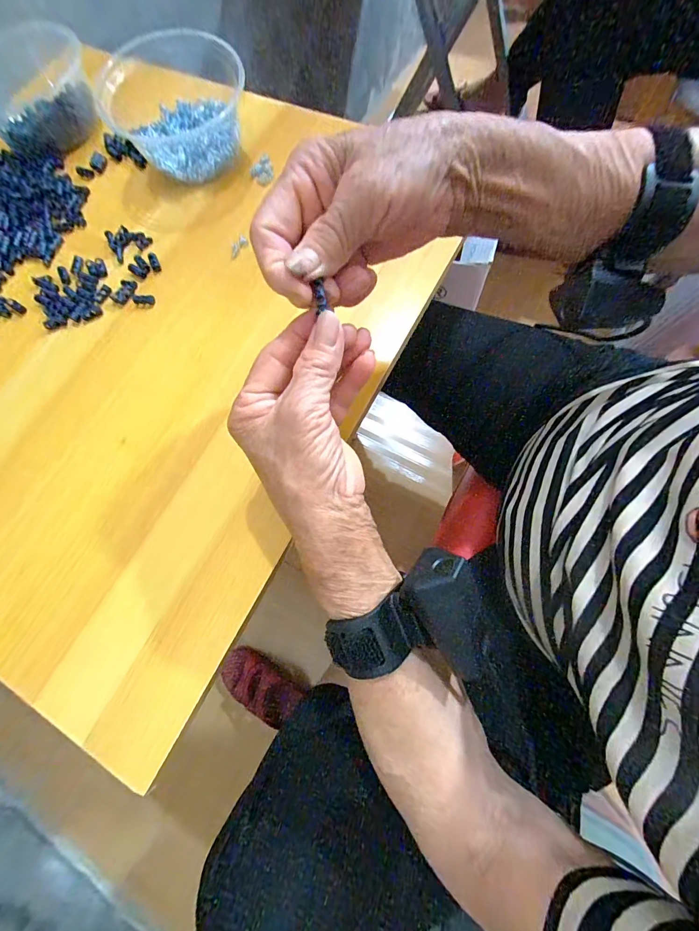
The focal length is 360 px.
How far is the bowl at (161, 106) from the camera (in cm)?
37.1
